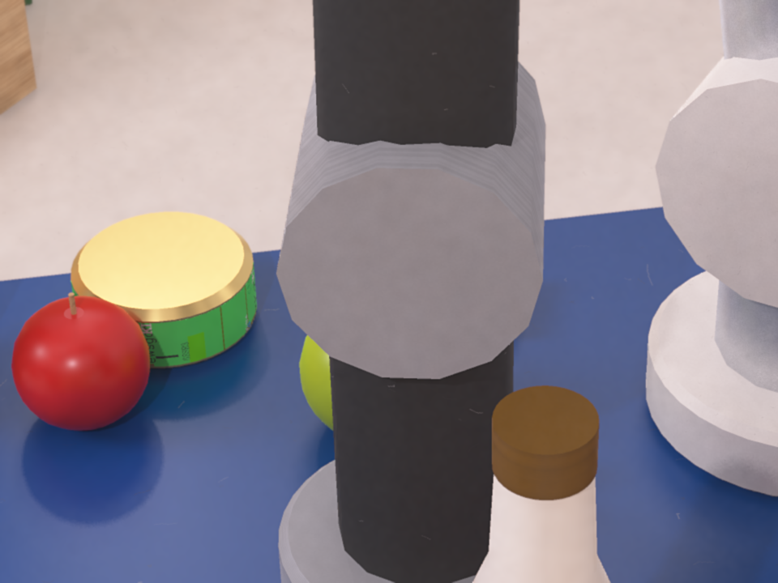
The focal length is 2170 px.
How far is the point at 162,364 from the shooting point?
994 millimetres

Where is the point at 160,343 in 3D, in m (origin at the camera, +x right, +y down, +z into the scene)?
(-0.104, 0.024, 0.987)

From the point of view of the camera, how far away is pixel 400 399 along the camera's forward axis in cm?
77.9

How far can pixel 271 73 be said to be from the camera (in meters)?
2.549

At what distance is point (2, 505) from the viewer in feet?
3.050

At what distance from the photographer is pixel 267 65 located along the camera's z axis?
100.96 inches

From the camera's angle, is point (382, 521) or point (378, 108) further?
point (382, 521)

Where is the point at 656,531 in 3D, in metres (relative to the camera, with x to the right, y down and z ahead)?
(0.112, 0.100, 0.906)

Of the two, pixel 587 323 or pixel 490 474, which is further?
pixel 587 323

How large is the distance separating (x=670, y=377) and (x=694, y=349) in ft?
0.071

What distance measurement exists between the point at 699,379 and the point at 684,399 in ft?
0.043

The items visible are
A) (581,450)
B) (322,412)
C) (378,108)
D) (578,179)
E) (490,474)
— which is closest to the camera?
(581,450)

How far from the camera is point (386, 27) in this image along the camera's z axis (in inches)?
27.12

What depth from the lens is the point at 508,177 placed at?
0.722 metres

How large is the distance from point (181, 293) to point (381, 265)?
0.914ft

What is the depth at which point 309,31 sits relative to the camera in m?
2.624

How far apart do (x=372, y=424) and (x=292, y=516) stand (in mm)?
91

